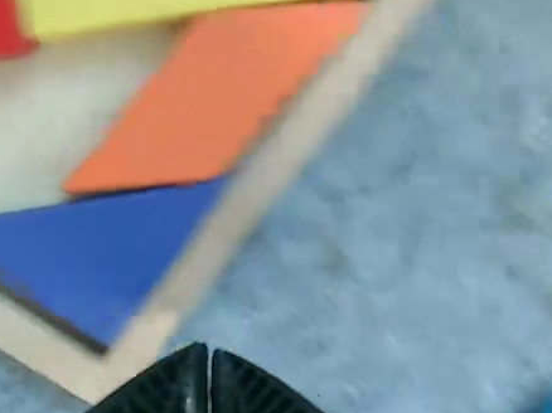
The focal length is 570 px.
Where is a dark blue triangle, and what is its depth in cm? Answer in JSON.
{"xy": [87, 249], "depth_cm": 12.8}
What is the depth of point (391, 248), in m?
0.140
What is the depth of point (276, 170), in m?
0.128
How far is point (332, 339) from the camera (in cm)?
14.4
